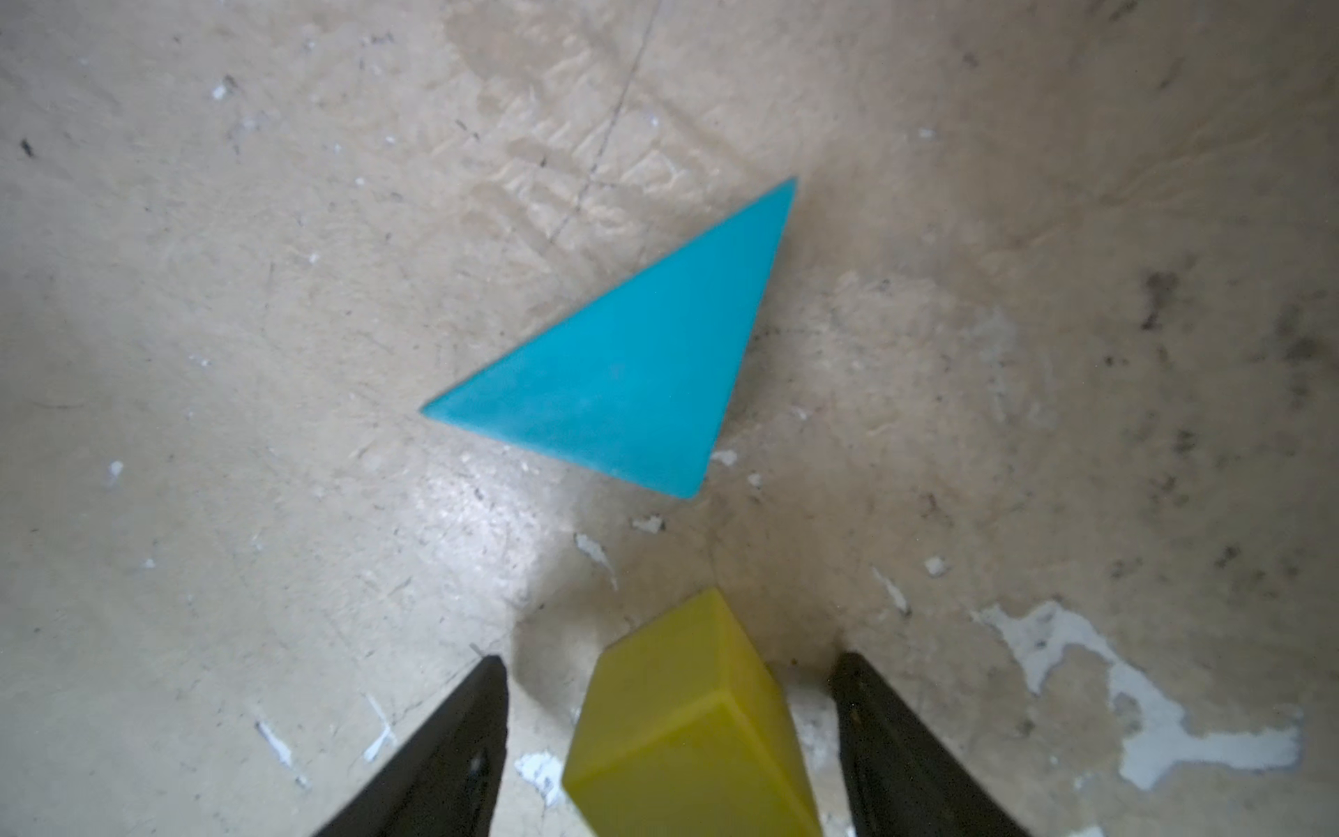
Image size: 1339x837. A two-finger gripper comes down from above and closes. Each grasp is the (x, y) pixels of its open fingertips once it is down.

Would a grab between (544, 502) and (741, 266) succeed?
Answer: No

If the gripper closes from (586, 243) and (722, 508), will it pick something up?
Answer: Yes

